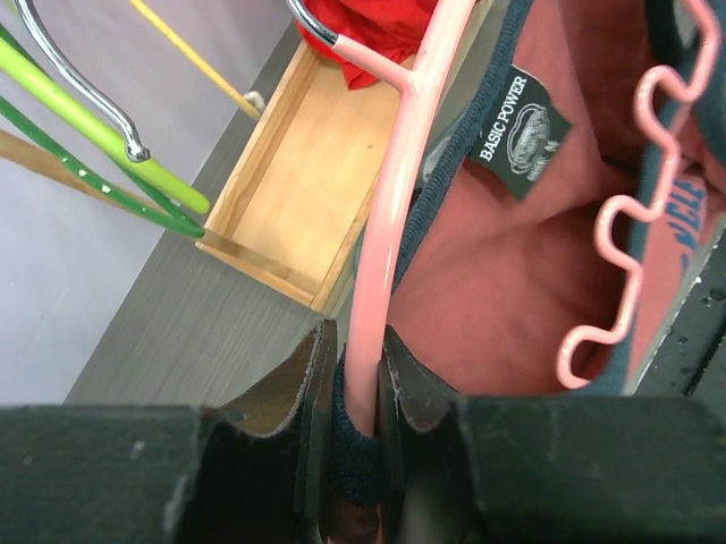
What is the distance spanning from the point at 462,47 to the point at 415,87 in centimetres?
58.5

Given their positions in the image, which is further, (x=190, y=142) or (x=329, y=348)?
(x=190, y=142)

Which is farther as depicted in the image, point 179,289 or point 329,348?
point 179,289

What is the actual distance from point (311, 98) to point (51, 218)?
0.41 m

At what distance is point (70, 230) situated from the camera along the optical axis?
24.69 inches

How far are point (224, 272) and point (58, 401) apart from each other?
0.37 meters

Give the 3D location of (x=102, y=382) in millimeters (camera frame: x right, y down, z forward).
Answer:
(-427, 177, 722)

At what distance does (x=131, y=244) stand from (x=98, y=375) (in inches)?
8.89

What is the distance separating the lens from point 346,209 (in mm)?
630

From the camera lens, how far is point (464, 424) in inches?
1.40

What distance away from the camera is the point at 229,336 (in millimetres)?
656

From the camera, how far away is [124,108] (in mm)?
610

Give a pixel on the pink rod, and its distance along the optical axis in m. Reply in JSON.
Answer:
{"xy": [391, 217], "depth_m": 0.105}

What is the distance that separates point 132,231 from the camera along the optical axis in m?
0.71

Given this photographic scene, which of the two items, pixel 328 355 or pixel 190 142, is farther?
pixel 190 142

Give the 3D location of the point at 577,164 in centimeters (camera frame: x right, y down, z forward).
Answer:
(9.5, -4.9, 19.7)

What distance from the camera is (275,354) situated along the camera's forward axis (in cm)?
62.1

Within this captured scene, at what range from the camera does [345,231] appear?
62.4cm
